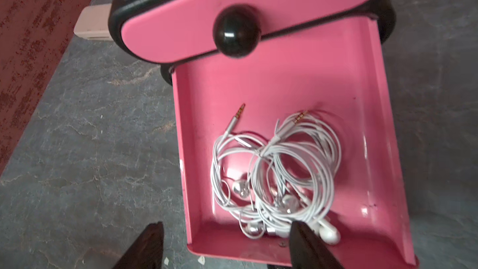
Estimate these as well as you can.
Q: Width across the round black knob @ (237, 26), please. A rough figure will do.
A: 0.03 meters
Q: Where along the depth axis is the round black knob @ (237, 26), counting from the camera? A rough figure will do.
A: 0.13 meters
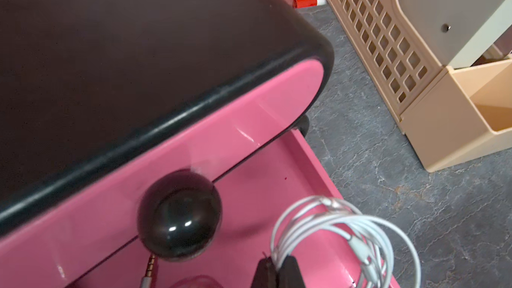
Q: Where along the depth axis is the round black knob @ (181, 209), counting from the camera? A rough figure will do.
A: 0.09 meters
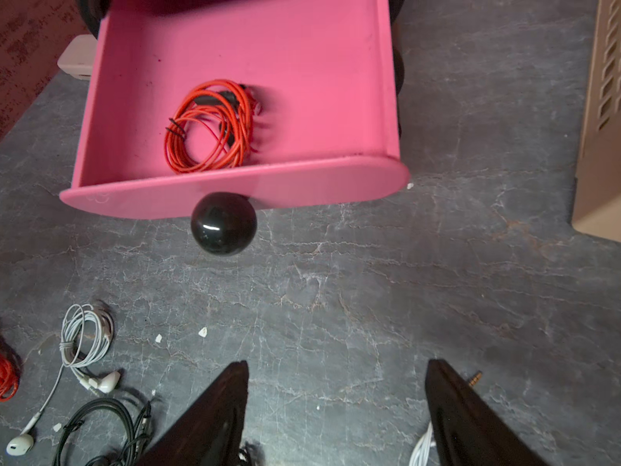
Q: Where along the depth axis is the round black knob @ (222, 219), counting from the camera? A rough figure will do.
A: 0.12 meters
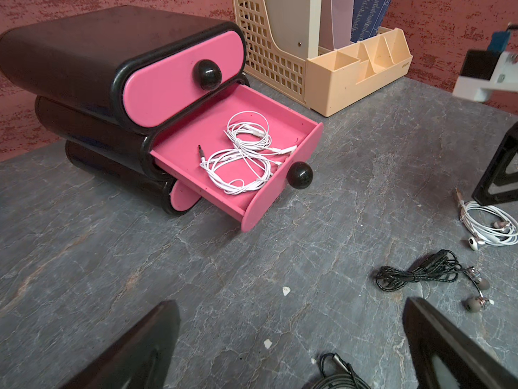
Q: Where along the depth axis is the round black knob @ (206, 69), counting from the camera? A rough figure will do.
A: 0.25 meters
